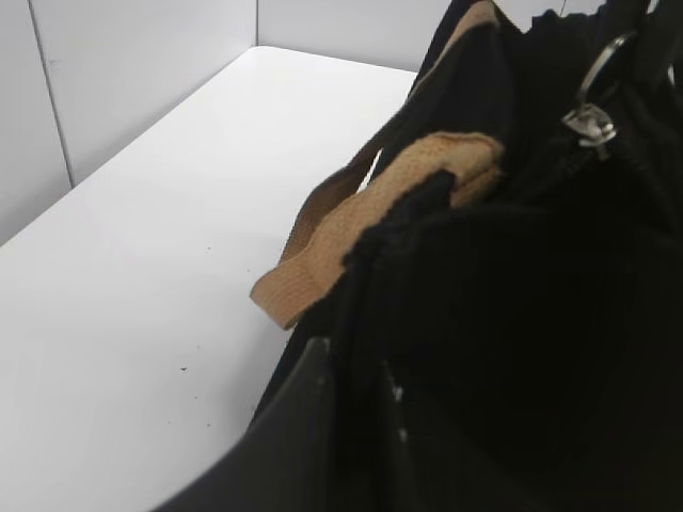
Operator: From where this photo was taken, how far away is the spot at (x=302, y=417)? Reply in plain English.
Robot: It's about 84 millimetres away.
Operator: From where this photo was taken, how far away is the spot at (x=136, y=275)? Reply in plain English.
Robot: It's about 312 millimetres away.
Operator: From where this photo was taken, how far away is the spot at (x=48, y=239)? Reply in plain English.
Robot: It's about 332 millimetres away.
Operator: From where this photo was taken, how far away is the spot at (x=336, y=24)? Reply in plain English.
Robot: It's about 690 millimetres away.
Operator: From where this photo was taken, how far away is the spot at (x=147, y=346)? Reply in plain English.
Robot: It's about 270 millimetres away.
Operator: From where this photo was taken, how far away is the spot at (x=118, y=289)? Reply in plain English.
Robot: It's about 301 millimetres away.
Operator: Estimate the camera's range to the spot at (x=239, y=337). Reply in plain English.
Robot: Somewhere near 282 millimetres.
